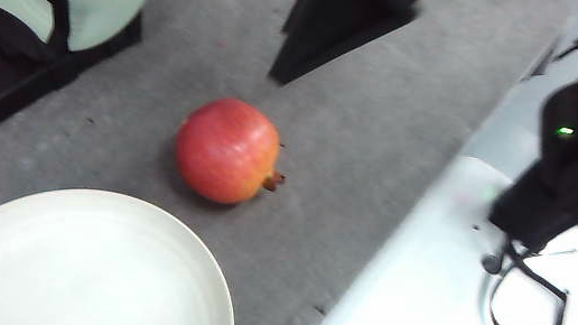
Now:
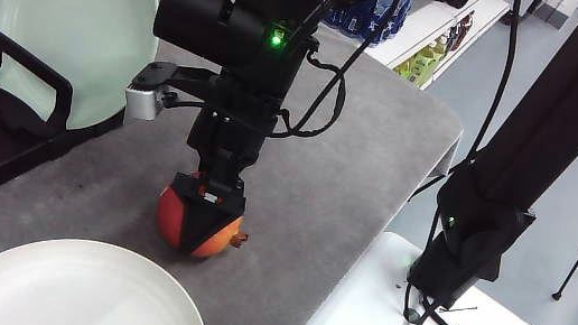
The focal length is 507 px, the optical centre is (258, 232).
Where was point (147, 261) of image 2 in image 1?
[163, 213]
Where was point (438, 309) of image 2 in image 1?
[527, 256]
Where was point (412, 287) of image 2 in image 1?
[495, 228]
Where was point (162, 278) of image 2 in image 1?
[182, 233]
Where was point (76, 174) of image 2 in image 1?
[86, 105]
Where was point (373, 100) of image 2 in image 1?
out of view
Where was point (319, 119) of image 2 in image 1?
hidden
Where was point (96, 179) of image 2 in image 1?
[109, 111]
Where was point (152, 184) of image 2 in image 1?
[176, 113]
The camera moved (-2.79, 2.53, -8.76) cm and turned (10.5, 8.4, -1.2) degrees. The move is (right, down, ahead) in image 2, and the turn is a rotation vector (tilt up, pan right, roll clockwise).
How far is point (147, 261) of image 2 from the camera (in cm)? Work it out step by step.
Match in image 1: (163, 213)
Lens distortion: small
Corrected for the turn = (163, 213) rotated by (-10.5, -8.4, 1.2) degrees = (81, 305)
Shift in x = 81 − 147 = -66 px
Pixels from centre = 81 − 258 = -177 px
Depth = (focal length × move right − pixels from centre × move ahead) / shift = (507 × (-2.79) − (-177) × (-8.76)) / (-66) = (-1414.53 − 1550.52) / (-66) = -2965.05 / (-66) = 44.9 cm
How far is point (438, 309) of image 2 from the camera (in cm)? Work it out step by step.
Match in image 1: (527, 256)
Lens distortion: small
Corrected for the turn = (527, 256) rotated by (-10.5, -8.4, 1.2) degrees = (442, 351)
Shift in y = 351 − 309 = 42 px
Pixels from centre = 351 − 232 = 119 px
Depth = (focal length × move down − pixels from centre × move ahead) / shift = (507 × 2.53 − 119 × (-8.76)) / 42 = (1282.71 − (-1042.44)) / 42 = 2325.15 / 42 = 55.4 cm
